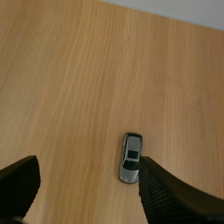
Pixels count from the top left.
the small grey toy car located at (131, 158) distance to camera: 23 cm
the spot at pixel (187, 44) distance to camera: 34 cm
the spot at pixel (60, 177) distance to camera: 23 cm
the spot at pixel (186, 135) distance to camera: 28 cm
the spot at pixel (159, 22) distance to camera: 35 cm
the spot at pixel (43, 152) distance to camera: 24 cm
